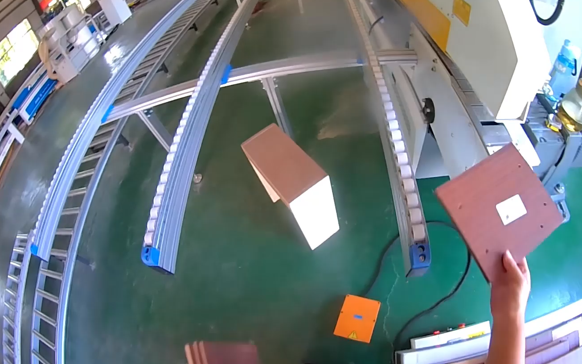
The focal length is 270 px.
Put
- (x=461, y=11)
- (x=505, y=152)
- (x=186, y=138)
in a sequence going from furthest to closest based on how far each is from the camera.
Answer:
(x=186, y=138) → (x=461, y=11) → (x=505, y=152)

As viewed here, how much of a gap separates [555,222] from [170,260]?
0.964 metres

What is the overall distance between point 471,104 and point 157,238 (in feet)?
3.256

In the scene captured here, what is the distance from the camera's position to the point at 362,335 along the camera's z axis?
3.766ft

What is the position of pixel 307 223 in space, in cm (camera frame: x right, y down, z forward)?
(7.4, 18.3, 121.1)

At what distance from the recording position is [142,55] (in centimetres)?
168.7

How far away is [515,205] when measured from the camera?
381mm

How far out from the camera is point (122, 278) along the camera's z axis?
1.730 metres

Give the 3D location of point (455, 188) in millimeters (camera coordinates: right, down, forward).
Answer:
(304, 10, 443)

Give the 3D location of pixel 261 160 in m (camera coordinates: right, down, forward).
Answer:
(-0.135, -0.099, 1.265)

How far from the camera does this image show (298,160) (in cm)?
119.9

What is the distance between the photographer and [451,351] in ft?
1.773

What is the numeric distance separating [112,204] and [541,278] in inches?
137.38

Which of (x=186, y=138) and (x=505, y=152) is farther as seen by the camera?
(x=186, y=138)

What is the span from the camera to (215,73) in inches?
45.14

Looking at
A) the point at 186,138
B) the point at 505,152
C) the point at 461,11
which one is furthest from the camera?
the point at 186,138

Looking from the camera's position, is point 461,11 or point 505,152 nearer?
point 505,152

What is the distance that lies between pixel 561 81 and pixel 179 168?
1340mm

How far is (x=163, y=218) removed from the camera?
72.1cm

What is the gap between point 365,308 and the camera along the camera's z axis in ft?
4.015

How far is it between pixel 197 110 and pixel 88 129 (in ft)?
3.015

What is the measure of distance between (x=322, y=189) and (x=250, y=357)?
27.84 inches
